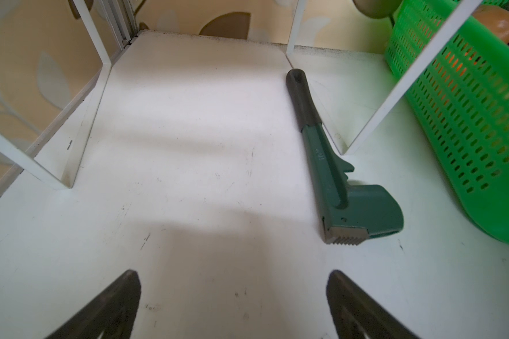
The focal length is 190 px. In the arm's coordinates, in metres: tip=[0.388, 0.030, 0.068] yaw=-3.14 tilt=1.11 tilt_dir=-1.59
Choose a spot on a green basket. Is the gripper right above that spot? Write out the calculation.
Green basket: pixel (459, 94)
Going straight down, the gripper lands at: (229, 297)
Offset right in the picture ≈ 0.212 m
Offset up in the picture ≈ 0.143 m
Picture right, in the arm's axes = (cos(yaw), sin(yaw)) = (cos(-3.14), sin(-3.14)) = (-1.000, -0.002)
Picture up, in the arm's axes = (-sin(yaw), cos(yaw)) = (0.002, -1.000)
Move = offset right × picture right + offset up × picture up = 0.212 × (-1.000, -0.002) + 0.143 × (0.002, -1.000) = (-0.212, -0.143) m
Goal = tip + move = (0.388, 0.030) + (-0.212, -0.143) = (0.176, -0.113) m
Length of the move = √((-0.212)² + (-0.143)²) = 0.256 m
Lined up (within 0.02 m)? 0.256 ≥ 0.02, so no
